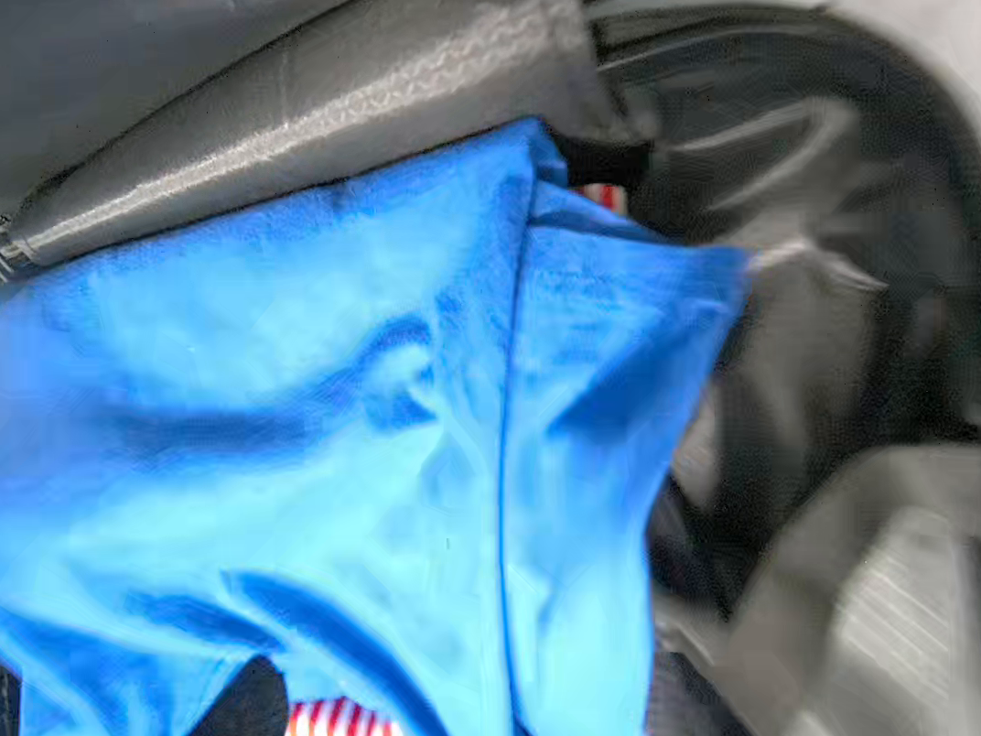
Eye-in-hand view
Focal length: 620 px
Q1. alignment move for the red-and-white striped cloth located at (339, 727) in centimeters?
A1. Left 4.6 cm; down 17.0 cm

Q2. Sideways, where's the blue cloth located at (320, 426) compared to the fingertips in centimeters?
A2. Left 4.1 cm

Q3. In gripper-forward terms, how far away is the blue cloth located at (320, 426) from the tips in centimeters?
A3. 10.6 cm

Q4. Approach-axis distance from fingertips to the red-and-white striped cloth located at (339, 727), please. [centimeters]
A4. 10.3 cm

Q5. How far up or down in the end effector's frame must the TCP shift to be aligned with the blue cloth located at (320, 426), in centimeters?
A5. Down 2.8 cm

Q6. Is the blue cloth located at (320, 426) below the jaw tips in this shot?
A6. No

